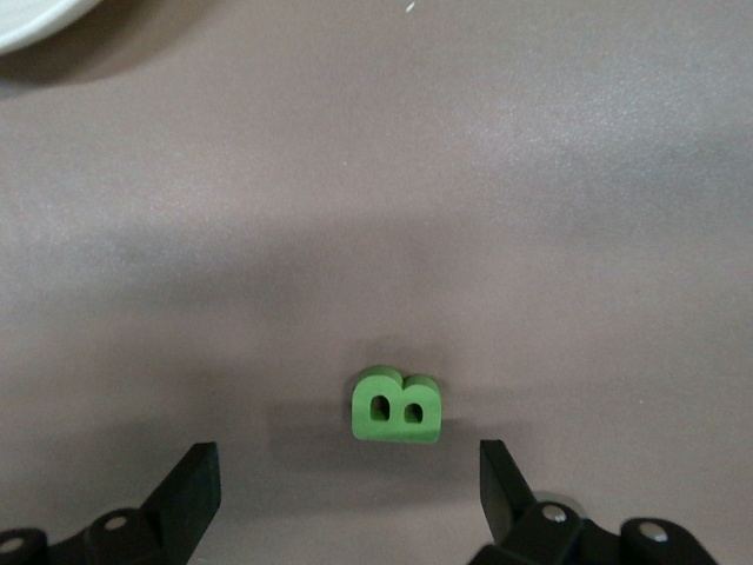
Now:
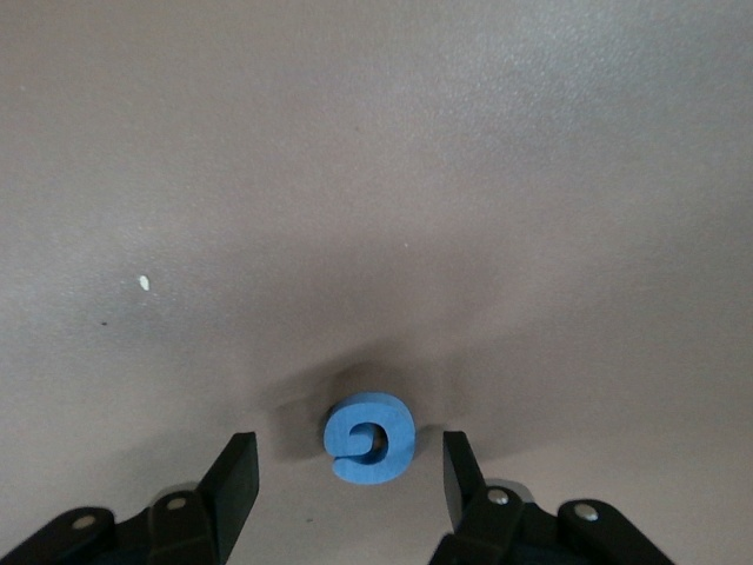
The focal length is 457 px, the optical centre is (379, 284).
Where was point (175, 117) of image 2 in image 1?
[481, 232]
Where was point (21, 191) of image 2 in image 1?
[310, 252]
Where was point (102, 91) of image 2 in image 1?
[422, 189]
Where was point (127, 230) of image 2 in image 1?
[395, 315]
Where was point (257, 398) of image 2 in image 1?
[454, 492]
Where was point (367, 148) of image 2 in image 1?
[644, 310]
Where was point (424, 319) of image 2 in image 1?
[634, 468]
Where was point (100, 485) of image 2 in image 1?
[276, 525]
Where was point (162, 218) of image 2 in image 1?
[433, 314]
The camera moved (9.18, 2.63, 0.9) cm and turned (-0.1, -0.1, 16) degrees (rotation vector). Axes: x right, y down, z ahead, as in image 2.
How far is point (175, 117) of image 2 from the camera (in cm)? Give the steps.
Same point in image 1: (481, 232)
Lens distortion: small
Corrected for the turn = (481, 232) rotated by (0.1, 0.1, -16) degrees = (463, 205)
Shift in x = 463 − 175 = 288 px
Pixels from centre = 463 − 379 = 84 px
Depth = (focal length × move right − pixels from centre × move ahead) / shift = (457 × 9.18 − 84 × 0.9) / 288 = (4195.26 − 75.6) / 288 = 4119.66 / 288 = 14.3 cm
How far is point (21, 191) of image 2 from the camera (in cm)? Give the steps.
Same point in image 1: (310, 252)
Lens distortion: small
Corrected for the turn = (310, 252) rotated by (0.1, 0.1, -16) degrees = (305, 271)
Shift in x = 305 − 21 = 284 px
Pixels from centre = 305 − 379 = -74 px
Depth = (focal length × move right − pixels from centre × move ahead) / shift = (457 × 9.18 − (-74) × 0.9) / 284 = (4195.26 − (-66.6)) / 284 = 4261.86 / 284 = 15.0 cm
